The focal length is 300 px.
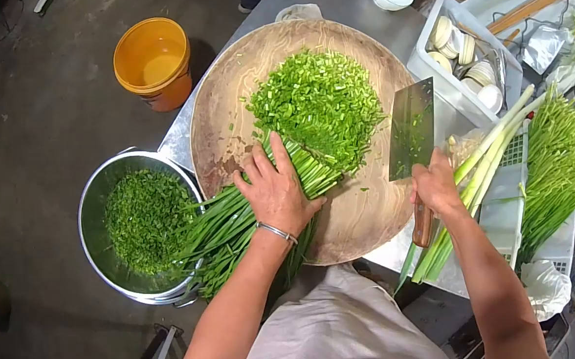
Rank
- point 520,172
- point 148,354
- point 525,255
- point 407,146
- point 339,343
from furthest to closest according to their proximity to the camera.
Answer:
point 148,354 > point 525,255 > point 520,172 > point 407,146 > point 339,343

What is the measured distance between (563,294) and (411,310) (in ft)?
2.578

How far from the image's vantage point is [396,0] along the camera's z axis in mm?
643

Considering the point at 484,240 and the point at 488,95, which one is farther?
the point at 488,95

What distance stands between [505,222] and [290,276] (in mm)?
525

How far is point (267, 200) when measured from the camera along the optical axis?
43.3 cm

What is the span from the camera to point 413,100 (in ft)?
1.711

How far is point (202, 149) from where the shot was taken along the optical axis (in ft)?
1.624

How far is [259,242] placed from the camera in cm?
40.4

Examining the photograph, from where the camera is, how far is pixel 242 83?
1.684ft

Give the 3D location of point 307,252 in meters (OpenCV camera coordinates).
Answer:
(0.034, 0.129, 0.525)

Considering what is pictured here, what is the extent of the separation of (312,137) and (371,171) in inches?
5.34

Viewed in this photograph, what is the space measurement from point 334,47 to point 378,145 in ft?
0.694

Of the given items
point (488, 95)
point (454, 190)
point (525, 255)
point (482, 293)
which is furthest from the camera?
point (525, 255)

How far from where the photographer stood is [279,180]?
0.436 metres

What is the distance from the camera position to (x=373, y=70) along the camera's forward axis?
560 millimetres

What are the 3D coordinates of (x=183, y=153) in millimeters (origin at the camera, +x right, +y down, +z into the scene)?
(-207, -48, 570)

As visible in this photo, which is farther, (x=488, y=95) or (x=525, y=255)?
(x=525, y=255)

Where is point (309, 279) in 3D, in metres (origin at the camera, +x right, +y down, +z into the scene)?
(0.042, 0.207, 0.604)

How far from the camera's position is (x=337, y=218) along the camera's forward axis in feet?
1.756

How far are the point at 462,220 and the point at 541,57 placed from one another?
70.9cm

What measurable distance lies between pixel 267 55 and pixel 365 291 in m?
0.448

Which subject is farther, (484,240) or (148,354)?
(148,354)
